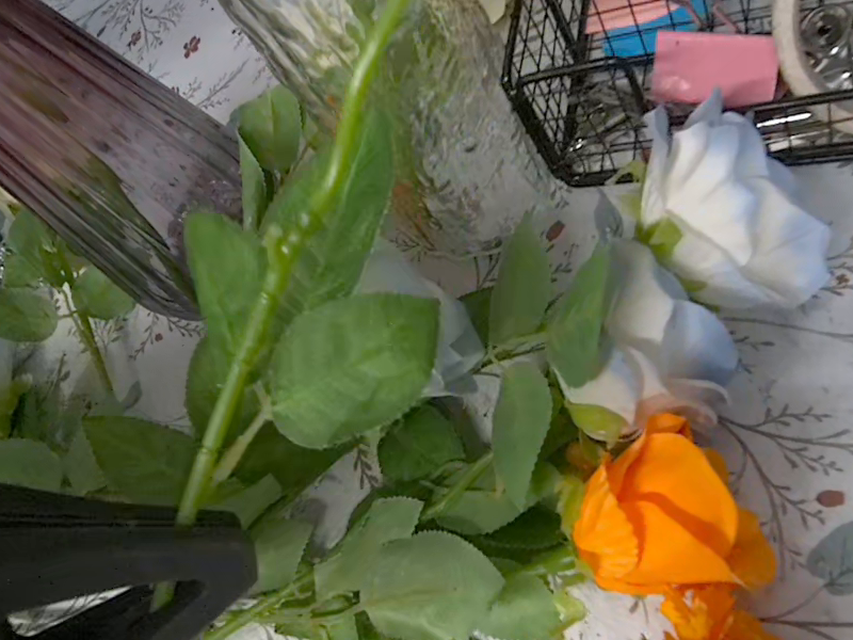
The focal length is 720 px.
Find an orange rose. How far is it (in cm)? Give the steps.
Position in the image: (662, 528)
Edges: (590, 571), (729, 489)
Span in the image = √((729 - 590)² + (571 - 489)²) = 161 px
True span ≈ 5.0 cm
Distance = focal length · true span / span in the image = 720 · 5.0 / 161 = 22.4 cm
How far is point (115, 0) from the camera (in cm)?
58.3
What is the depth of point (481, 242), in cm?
33.2
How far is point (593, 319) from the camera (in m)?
0.223
